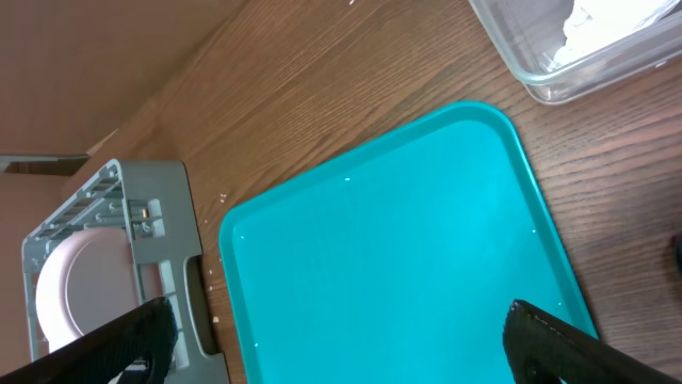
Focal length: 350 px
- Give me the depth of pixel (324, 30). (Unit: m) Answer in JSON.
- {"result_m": 0.426}
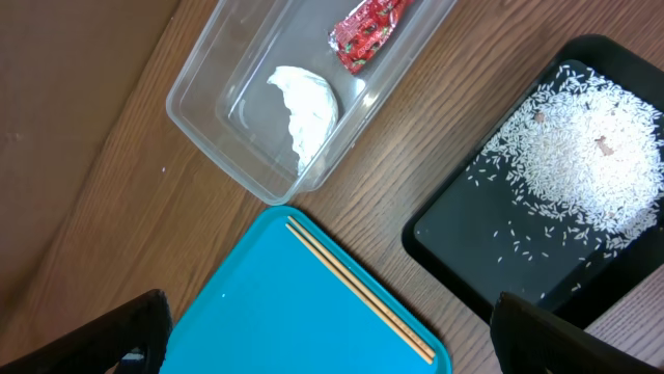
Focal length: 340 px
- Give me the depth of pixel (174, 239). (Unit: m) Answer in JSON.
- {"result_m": 0.508}
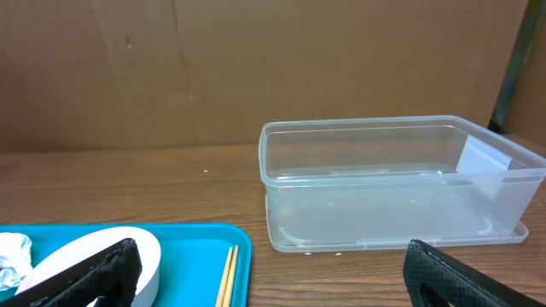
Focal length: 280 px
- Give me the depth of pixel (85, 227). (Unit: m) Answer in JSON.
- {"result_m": 0.370}
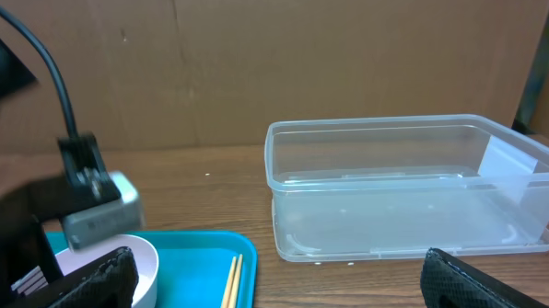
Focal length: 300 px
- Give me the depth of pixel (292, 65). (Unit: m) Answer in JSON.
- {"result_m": 0.567}
